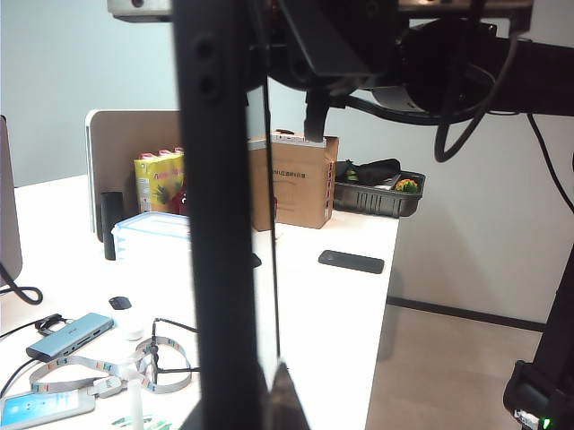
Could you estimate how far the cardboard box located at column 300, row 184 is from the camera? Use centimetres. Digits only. 131.0
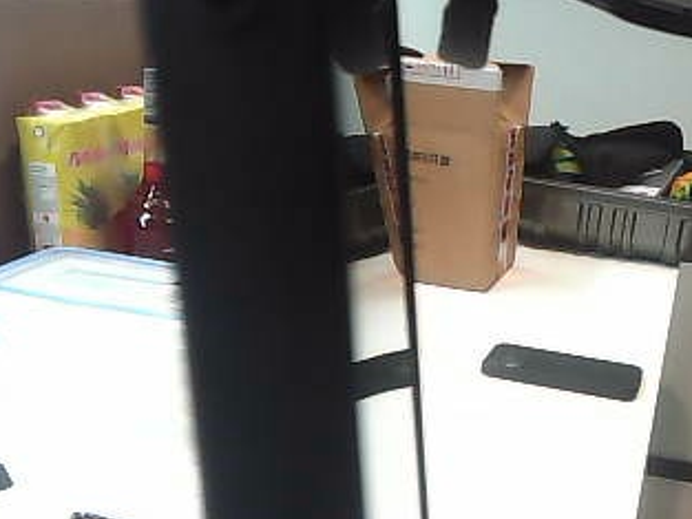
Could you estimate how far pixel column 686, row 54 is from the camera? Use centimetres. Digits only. 207.8
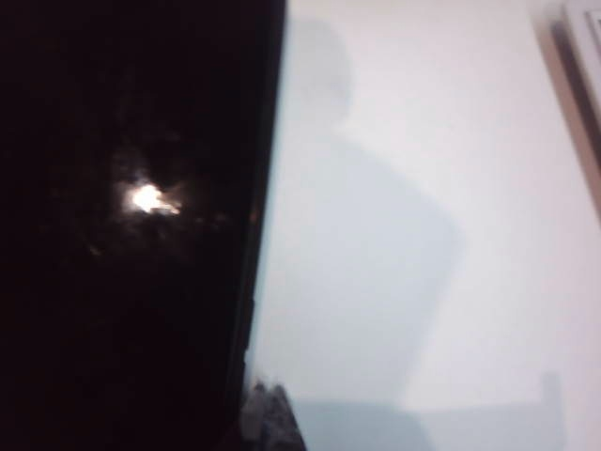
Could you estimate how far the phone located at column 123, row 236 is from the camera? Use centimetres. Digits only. 10.4
